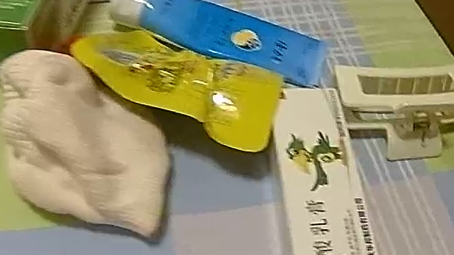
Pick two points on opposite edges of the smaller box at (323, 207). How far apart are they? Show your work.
Real size ≈ 3.8 cm
Opposite edges: (283, 212), (365, 202)
Size in pixels = √((365 − 283)² + (212 − 202)²) = 83 px
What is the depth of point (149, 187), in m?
0.25
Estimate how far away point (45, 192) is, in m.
0.23
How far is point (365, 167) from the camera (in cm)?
29.2
